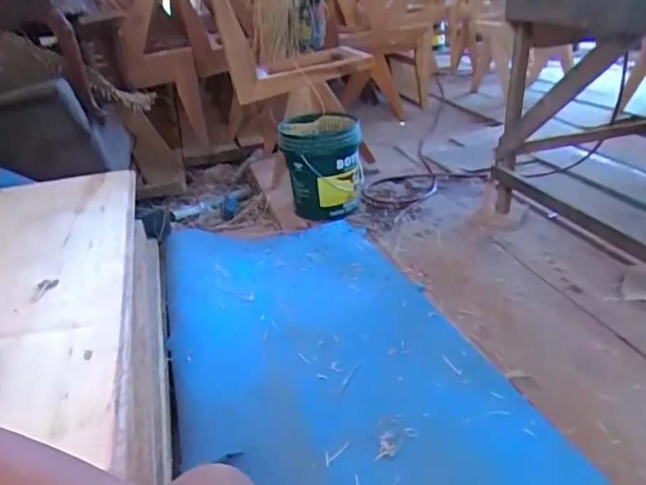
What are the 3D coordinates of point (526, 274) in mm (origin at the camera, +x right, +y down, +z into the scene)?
(633, 100, 1591)

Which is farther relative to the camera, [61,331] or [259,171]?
[259,171]

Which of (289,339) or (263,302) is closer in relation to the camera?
(289,339)

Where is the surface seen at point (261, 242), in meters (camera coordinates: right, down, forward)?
(-0.207, -0.001, 1.725)

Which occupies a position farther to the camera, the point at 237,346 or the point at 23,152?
the point at 23,152

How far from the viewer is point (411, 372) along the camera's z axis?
117.1 cm

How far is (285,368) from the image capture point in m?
1.19

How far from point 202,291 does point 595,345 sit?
1.00 metres

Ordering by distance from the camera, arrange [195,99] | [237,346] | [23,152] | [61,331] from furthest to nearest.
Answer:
[195,99]
[23,152]
[237,346]
[61,331]

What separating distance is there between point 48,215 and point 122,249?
1.165 feet

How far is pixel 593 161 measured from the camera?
7.186 ft

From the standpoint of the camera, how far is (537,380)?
112.6cm

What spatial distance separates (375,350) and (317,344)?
0.15 m

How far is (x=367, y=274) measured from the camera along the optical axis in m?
1.54

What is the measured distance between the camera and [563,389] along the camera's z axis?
3.601ft

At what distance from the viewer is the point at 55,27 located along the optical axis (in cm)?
160.2

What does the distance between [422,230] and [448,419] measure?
920 mm

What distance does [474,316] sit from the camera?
1.39 meters

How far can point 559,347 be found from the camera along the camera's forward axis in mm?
1231

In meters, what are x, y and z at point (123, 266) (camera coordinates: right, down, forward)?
(-0.401, 0.048, 1.020)

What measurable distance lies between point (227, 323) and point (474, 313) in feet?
2.18

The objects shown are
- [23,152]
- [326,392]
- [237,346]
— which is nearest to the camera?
[326,392]

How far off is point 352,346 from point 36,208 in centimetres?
90.3
